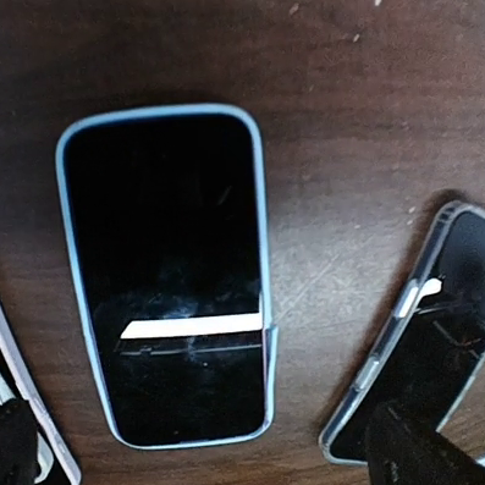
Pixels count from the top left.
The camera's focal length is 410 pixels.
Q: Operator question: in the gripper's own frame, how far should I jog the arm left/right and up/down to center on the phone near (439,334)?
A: Right by 4.7in, then down by 1.5in.
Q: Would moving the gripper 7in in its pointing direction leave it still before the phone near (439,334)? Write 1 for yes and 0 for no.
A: 0
